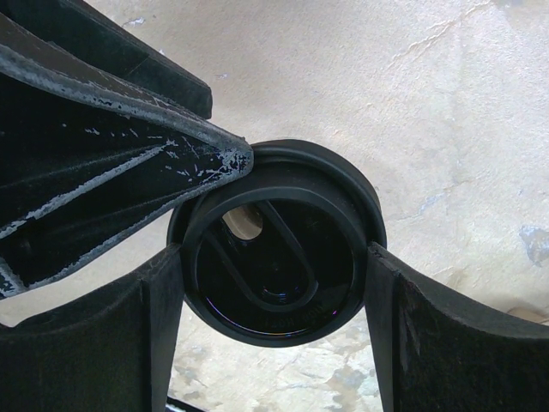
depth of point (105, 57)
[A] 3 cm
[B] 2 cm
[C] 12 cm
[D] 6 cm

[C] 12 cm

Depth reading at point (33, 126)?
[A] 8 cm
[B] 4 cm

[A] 8 cm

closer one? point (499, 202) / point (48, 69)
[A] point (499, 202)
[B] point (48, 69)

[B] point (48, 69)

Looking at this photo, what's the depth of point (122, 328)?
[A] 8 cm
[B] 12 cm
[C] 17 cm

[A] 8 cm

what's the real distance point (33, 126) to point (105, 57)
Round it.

5 cm

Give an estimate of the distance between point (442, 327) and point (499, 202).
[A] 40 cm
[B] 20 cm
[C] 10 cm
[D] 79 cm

[B] 20 cm

